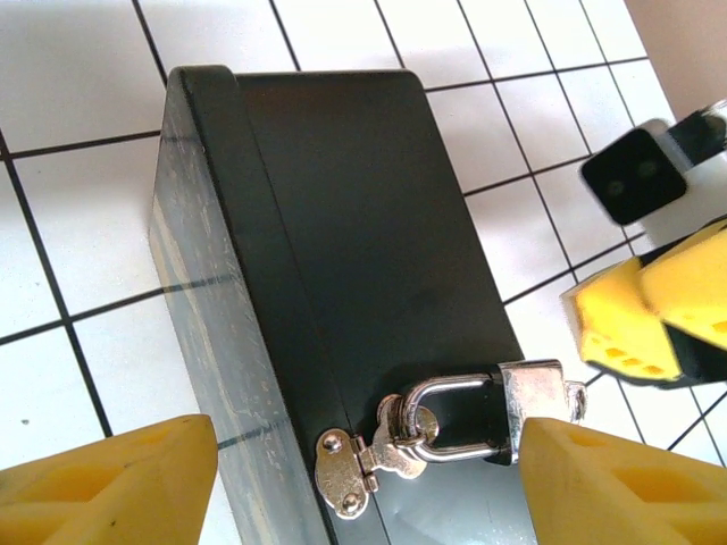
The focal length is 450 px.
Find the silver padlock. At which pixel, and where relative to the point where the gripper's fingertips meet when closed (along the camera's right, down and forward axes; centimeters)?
(534, 392), offset (5.1, 0.1, 4.1)

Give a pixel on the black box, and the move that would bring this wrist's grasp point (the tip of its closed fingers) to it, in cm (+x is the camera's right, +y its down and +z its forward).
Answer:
(341, 226), offset (-0.7, -4.9, 4.0)

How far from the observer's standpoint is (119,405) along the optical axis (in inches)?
9.88

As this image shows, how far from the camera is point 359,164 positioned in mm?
142

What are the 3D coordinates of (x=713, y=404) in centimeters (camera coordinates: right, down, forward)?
(38.2, 14.1, 48.2)

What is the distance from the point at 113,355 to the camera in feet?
0.84

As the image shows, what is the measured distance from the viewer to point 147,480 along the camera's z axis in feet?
0.22

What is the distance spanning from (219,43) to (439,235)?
0.27m

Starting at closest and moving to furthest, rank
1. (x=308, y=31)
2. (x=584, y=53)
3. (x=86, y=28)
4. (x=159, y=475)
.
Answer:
(x=159, y=475) → (x=86, y=28) → (x=308, y=31) → (x=584, y=53)

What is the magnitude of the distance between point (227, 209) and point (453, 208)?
0.08 m

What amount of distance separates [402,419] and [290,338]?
0.04 m

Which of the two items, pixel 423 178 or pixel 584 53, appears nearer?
pixel 423 178

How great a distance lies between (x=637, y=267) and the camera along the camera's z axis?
20.6 cm

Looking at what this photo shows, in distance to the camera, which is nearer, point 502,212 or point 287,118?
point 287,118

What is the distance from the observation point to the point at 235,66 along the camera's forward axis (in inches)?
12.78

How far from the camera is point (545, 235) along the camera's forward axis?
426 mm

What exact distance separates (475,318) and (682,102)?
2.107ft

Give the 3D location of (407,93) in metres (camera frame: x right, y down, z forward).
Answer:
(0.016, -0.064, 0.158)

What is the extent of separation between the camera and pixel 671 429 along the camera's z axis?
44.5 cm
